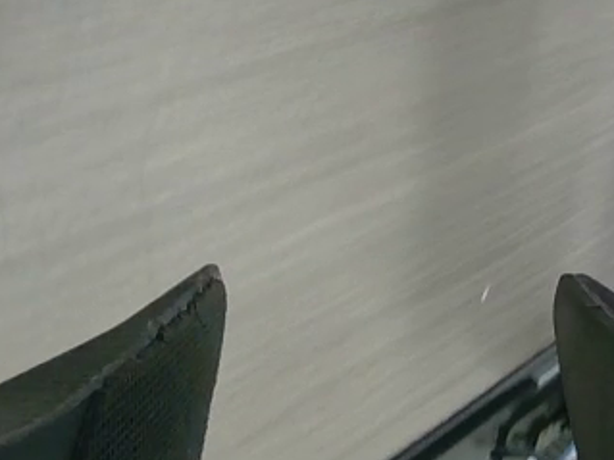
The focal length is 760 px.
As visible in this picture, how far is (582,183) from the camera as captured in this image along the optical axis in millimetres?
445

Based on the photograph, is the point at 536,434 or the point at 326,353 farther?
the point at 536,434

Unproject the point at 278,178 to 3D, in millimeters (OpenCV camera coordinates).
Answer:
(-10, -20, 286)

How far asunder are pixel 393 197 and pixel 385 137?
0.111 ft

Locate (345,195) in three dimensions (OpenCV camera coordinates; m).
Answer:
(0.016, -0.015, 0.315)

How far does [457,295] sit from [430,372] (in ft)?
0.175

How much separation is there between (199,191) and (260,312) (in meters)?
0.073

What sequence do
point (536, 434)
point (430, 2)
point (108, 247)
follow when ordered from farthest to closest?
1. point (536, 434)
2. point (430, 2)
3. point (108, 247)

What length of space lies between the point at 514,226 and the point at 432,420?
5.45 inches

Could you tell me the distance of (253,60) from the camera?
0.251 meters

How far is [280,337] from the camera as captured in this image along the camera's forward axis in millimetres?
335

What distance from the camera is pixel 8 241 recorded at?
0.765 feet

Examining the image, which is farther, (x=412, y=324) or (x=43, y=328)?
(x=412, y=324)

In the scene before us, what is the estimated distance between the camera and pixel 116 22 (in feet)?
0.712

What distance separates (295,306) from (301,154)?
0.247 ft

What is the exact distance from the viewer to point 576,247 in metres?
0.482

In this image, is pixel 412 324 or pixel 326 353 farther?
pixel 412 324

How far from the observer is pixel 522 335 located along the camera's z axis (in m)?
0.497

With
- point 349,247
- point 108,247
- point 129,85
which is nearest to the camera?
point 129,85

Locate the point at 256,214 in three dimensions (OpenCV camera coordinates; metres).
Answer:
(-0.018, -0.006, 0.289)

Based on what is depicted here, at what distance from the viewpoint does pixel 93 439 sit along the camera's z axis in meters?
0.086

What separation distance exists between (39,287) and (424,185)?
172 millimetres

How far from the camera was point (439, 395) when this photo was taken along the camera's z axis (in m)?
0.462
